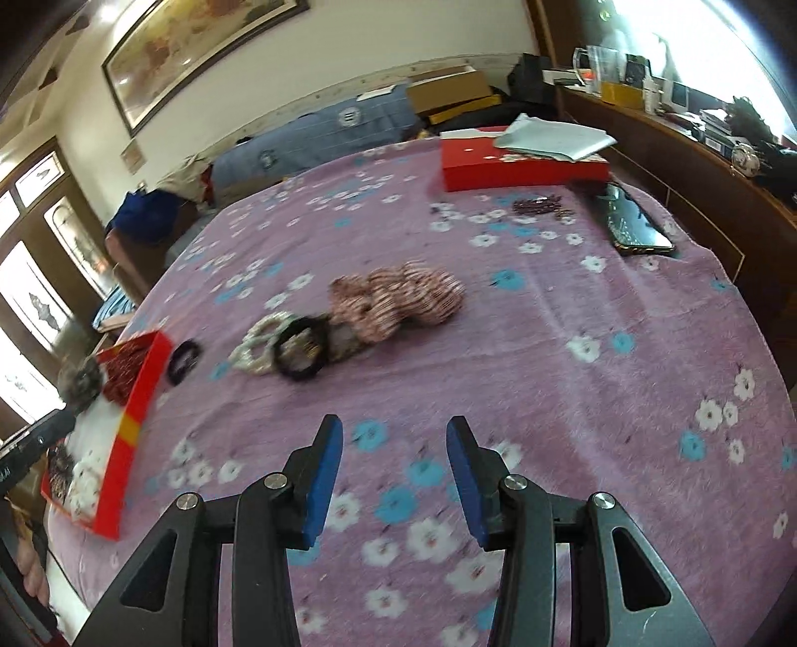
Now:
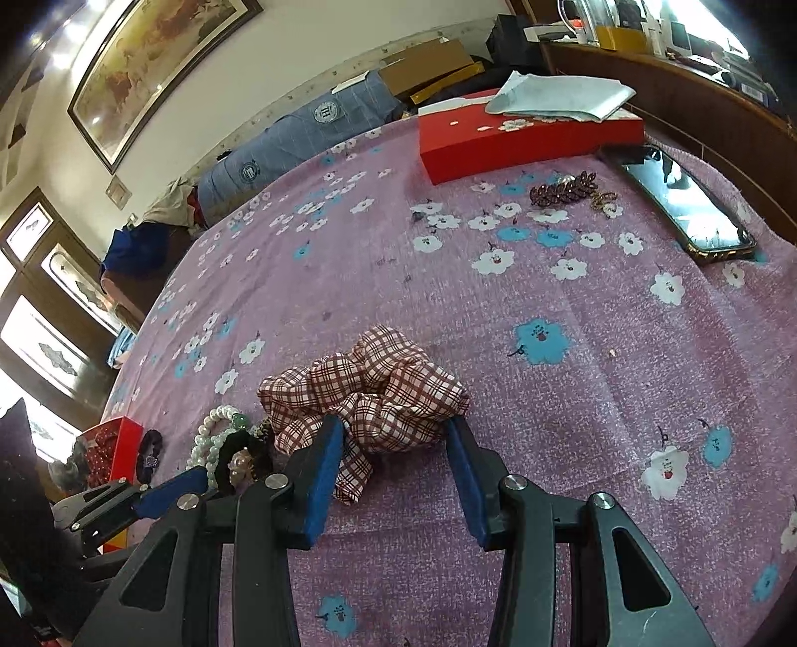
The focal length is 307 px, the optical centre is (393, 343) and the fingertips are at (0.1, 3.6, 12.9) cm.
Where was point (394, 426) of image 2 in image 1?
[424, 296]
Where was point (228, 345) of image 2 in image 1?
[277, 279]
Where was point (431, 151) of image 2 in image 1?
[449, 167]
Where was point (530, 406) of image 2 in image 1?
[499, 307]
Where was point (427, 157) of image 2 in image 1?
[446, 171]
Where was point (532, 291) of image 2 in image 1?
[505, 256]
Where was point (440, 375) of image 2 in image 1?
[451, 279]
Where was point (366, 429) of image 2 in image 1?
[410, 296]
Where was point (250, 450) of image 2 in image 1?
[312, 329]
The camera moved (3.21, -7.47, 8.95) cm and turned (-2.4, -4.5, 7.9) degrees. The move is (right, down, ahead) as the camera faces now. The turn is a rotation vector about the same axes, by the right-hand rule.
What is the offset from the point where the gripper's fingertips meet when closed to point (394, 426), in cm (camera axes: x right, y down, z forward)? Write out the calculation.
Match in image 1: (424, 296)
Lens distortion: small
Corrected for the turn = (424, 296) rotated by (2.4, 4.5, -7.9) degrees = (441, 277)
Parallax in y = 277 - 426 = -149 px
Pixels from centre = 277 - 343 = -66 px
Depth = (focal length · move down - pixels from centre · move ahead) / parallax = (307 · (-7.47) - (-66) · 8.95) / (-149) = (-2293.29 - (-590.7)) / (-149) = -1702.59 / (-149) = 11.4 cm
Right of the camera = (x - centre x) · depth / focal length = (394 - 393) · 11.4 / 307 = 0.0 cm
Down from the camera = (y - centre y) · depth / focal length = (426 - 343) · 11.4 / 307 = 3.1 cm
From the fingertips = (right, down, depth) - fingertips = (0.0, 3.1, 11.4) - (0.1, 3.6, 12.9) = (-0.1, -0.5, -1.5) cm
Would closing now pinch that exact spot? yes
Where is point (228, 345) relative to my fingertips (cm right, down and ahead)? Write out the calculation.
Match in image 1: (277, 279)
Lens distortion: too large to triangulate
Estimated depth ≈ 25.4 cm
Right of the camera ≈ -15.2 cm
Down from the camera ≈ 0.1 cm
From the fingertips = (right, down, depth) - fingertips = (-15.2, 0.1, 25.4) - (0.1, 3.6, 12.9) = (-15.3, -3.5, 12.5) cm
Would closing now pinch that exact spot? no
